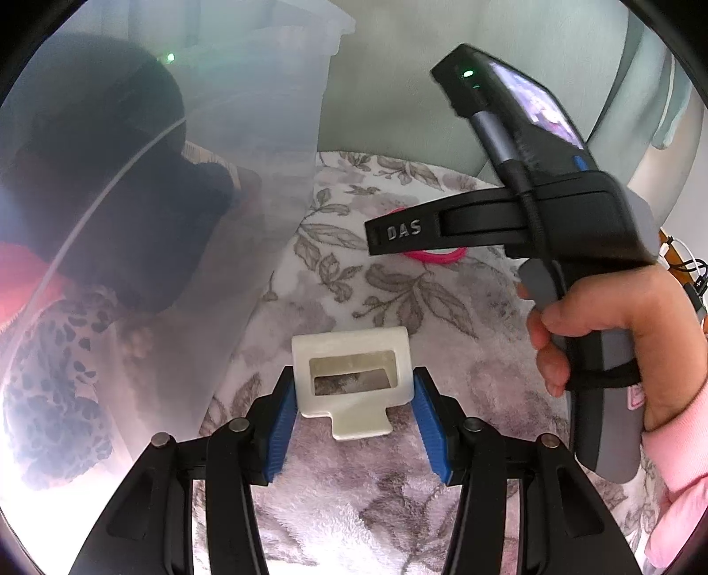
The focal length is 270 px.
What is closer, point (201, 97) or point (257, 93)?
point (201, 97)

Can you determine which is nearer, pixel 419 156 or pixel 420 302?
pixel 420 302

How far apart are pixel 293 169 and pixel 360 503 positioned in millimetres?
187

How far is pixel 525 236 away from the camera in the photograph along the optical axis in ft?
0.25

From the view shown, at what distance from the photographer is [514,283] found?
0.19m

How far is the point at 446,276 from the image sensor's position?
0.19 m

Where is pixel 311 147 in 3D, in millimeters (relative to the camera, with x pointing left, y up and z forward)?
(29, 115, 177)

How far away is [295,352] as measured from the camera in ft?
0.36

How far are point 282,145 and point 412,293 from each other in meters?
0.12

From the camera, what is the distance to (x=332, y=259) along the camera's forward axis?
18.7cm

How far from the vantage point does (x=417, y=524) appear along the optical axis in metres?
0.09

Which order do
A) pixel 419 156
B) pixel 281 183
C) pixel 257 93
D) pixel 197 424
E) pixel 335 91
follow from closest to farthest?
1. pixel 257 93
2. pixel 197 424
3. pixel 281 183
4. pixel 335 91
5. pixel 419 156

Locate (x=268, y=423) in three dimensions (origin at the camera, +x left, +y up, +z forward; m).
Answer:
(0.025, -0.037, 0.076)

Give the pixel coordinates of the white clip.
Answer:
[352,376]

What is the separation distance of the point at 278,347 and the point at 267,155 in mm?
99

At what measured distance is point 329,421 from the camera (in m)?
0.12

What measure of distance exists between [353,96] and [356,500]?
1.093 ft

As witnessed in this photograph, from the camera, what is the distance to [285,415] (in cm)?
8.6
